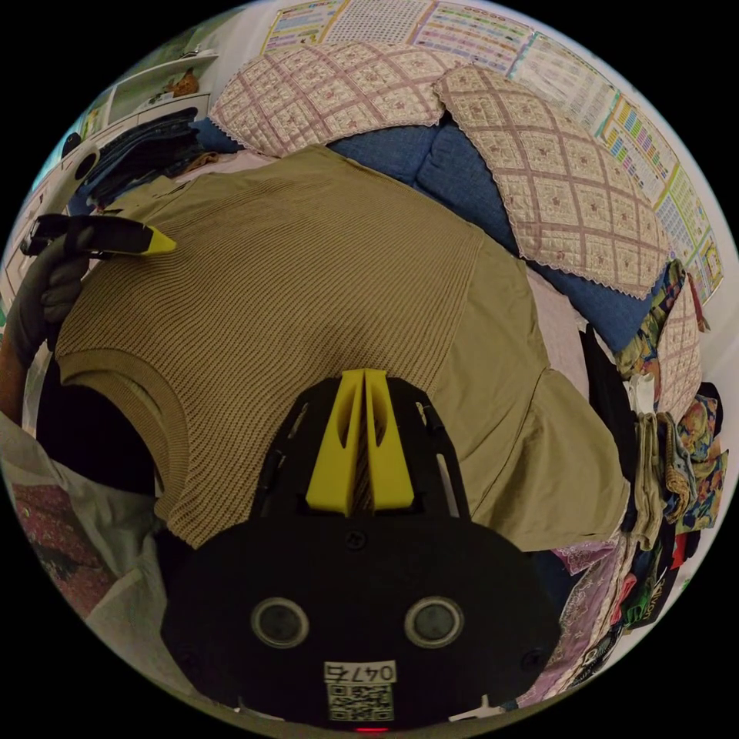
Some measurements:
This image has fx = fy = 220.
Prompt: Compared with point (275,327), is point (203,529) farther from the camera?
Response: no

Prompt: I want to know how far point (314,327) is from the camera. Tell me briefly.
Response: Looks like 22.5 centimetres.

Prompt: Distance from camera: which is greater, point (501,284) or point (308,366)? Tell me briefly.
Response: The more distant is point (501,284).

Prompt: Depth to point (356,215), please. Tell me briefly.
Response: 35.2 centimetres from the camera.

Prompt: Give me the depth of point (465,250). Tell me briefly.
Response: That's 40.4 centimetres.

Prompt: How far is point (356,215) located from point (465,250)? Tell me briefly.
Response: approx 24.4 centimetres

